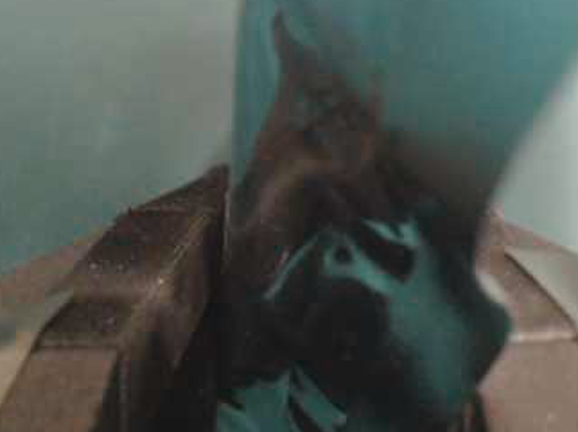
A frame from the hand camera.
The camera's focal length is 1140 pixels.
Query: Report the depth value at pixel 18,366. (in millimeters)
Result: Pixel 18,366 sits about 82 mm away.
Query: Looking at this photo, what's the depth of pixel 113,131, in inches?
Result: About 6.7 in.
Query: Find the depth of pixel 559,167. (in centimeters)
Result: 17.3 cm or so.
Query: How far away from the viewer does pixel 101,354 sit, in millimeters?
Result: 85 mm from the camera.
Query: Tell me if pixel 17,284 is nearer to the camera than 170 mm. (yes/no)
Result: Yes.
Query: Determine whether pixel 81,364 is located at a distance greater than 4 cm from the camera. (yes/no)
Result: Yes.
